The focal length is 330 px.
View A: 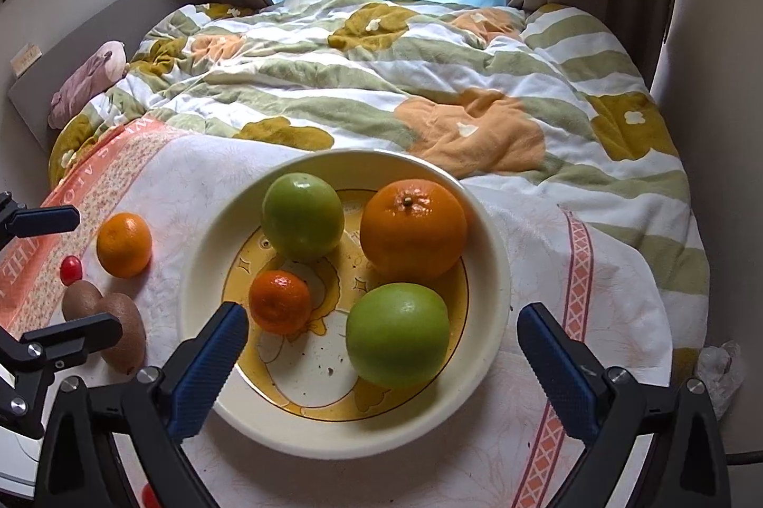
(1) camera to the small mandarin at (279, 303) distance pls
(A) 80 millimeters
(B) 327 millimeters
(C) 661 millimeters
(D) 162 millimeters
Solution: (D) 162 millimeters
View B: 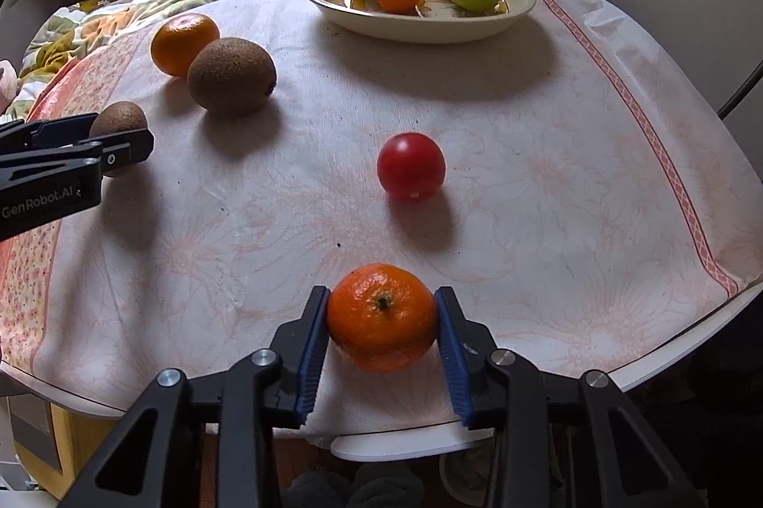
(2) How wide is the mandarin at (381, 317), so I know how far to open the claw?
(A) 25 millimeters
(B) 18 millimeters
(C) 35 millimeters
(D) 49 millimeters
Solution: (C) 35 millimeters
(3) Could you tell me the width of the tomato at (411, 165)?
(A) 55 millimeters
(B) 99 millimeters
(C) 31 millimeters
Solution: (C) 31 millimeters
